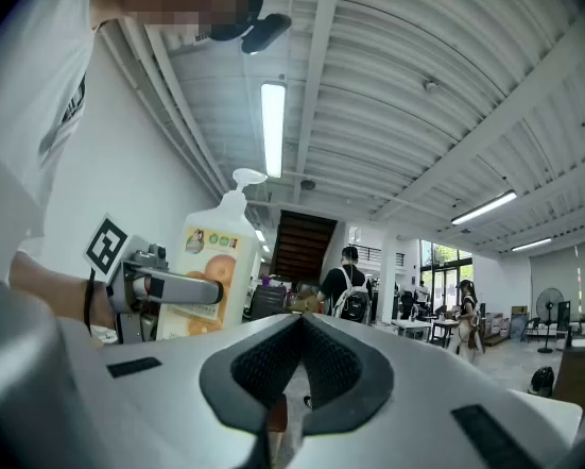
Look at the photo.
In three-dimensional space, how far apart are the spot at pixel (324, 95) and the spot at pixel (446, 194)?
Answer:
~7.8 feet
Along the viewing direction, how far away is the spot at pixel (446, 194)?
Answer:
~6.2 feet
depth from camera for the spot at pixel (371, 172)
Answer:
~6.7 feet
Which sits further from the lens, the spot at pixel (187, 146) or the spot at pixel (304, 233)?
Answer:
the spot at pixel (304, 233)
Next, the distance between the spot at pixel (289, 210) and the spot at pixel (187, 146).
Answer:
~6.8 feet
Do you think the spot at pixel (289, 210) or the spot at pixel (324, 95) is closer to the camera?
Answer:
the spot at pixel (324, 95)
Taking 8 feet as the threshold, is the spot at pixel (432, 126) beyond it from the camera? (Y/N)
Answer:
N
